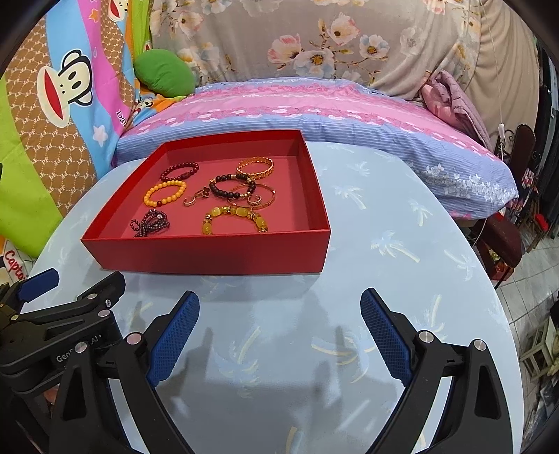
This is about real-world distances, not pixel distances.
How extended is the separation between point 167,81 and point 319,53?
75.4cm

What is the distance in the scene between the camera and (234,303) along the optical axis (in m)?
0.165

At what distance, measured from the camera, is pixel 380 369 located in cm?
12.1

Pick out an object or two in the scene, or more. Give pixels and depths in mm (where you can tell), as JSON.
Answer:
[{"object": "tiled floor", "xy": [535, 279]}, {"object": "shallow red tray", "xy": [210, 253], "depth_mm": 159}]

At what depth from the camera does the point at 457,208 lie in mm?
424

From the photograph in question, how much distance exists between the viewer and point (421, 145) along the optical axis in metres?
0.397

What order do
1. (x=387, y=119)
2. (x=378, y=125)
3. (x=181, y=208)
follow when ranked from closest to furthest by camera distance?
(x=181, y=208)
(x=378, y=125)
(x=387, y=119)

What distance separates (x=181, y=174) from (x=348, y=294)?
12.00 inches

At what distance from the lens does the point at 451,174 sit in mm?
395

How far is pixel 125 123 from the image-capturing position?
45.6 centimetres

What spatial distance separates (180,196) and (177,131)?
257 mm

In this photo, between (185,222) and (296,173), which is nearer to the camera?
(185,222)

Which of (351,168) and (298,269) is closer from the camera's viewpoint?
(298,269)

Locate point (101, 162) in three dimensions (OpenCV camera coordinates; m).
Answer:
(-0.432, -0.176, 0.365)

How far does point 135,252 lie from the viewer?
0.158 metres

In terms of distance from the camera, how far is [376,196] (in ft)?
0.865

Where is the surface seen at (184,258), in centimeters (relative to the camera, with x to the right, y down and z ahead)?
(-7.8, 1.9, 16.4)

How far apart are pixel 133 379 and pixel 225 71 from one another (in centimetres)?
128.8
